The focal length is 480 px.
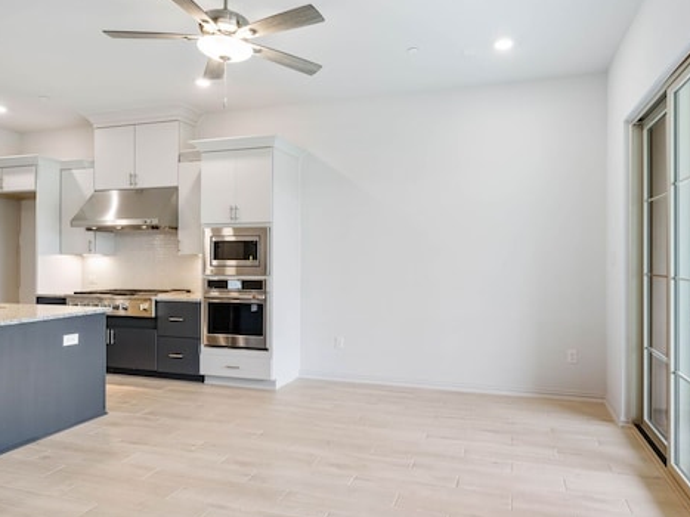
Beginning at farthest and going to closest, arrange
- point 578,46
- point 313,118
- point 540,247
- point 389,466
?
1. point 313,118
2. point 540,247
3. point 578,46
4. point 389,466

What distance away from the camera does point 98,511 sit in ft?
7.97

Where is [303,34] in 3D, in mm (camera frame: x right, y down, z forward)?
(-297, -1651, 3503)

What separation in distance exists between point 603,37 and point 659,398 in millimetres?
2609

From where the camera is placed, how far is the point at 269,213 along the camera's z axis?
4632 mm

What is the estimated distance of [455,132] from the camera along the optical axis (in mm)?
4551

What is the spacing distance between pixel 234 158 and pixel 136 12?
1.73 metres

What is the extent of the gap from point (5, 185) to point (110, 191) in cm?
125

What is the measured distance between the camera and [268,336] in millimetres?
4636

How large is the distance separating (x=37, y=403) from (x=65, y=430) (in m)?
0.31

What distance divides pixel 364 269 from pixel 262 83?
206cm

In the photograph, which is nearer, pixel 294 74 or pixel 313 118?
pixel 294 74

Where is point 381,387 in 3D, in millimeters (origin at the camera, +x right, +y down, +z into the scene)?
(373, 1267, 4679)

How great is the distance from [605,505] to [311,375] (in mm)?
3186

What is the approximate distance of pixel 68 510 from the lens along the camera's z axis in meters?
2.45

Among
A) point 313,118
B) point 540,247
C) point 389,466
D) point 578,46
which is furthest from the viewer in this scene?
point 313,118

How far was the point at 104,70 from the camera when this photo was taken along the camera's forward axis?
14.0ft

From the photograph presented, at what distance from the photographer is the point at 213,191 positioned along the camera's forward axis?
4.88m

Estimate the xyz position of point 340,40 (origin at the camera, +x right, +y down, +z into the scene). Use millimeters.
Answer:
(-26, -1652, 3586)

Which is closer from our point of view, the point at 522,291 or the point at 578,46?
the point at 578,46

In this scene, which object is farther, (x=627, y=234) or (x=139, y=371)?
(x=139, y=371)

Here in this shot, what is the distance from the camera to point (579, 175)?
4.18 meters

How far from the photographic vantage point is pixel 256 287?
4.71 meters
